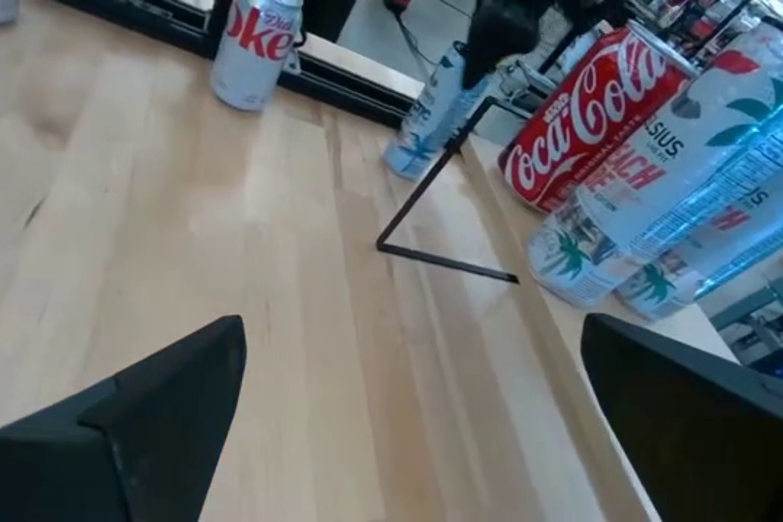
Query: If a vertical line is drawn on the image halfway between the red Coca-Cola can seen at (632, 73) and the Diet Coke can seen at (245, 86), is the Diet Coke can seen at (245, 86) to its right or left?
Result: left
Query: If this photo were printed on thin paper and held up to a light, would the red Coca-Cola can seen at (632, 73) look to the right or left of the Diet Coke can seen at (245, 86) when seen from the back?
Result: left
